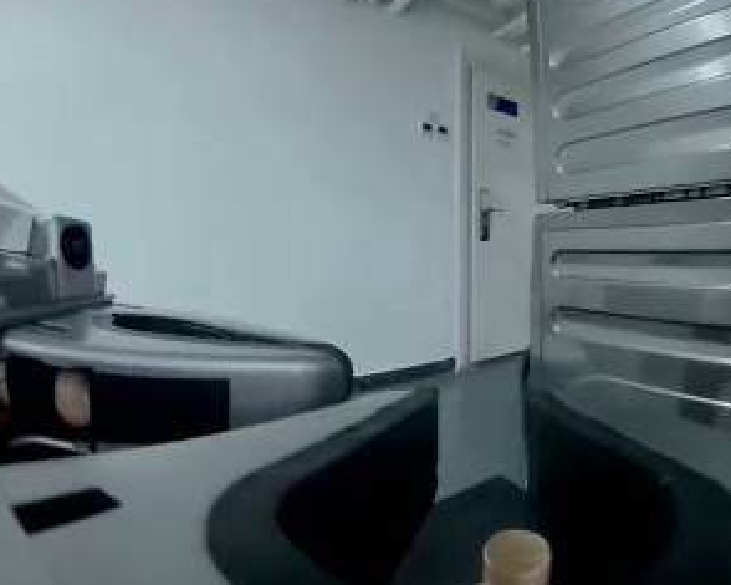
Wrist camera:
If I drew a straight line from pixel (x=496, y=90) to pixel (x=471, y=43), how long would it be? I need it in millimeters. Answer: 365mm
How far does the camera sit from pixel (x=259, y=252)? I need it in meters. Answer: 1.799m
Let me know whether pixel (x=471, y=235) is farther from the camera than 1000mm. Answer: Yep
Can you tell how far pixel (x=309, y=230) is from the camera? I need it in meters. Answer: 1.864m
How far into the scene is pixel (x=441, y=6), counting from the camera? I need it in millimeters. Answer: 1931mm
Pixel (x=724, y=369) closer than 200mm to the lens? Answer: Nope
